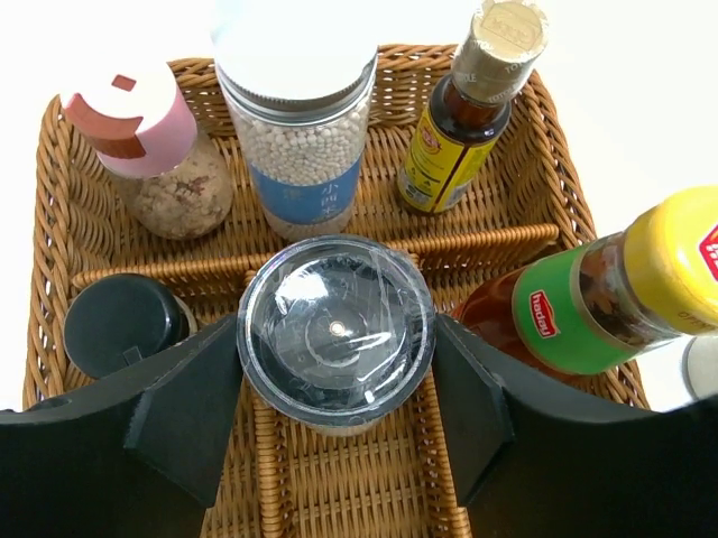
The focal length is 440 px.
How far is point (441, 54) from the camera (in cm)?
26.9
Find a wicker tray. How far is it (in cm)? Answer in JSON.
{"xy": [293, 482], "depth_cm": 24.3}
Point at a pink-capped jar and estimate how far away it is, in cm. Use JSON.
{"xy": [171, 176], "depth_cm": 21.4}
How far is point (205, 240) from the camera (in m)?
0.283
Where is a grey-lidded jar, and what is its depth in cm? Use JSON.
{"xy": [338, 325], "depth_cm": 13.5}
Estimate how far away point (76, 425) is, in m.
0.059
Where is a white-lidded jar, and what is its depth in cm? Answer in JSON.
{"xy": [295, 81], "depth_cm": 14.1}
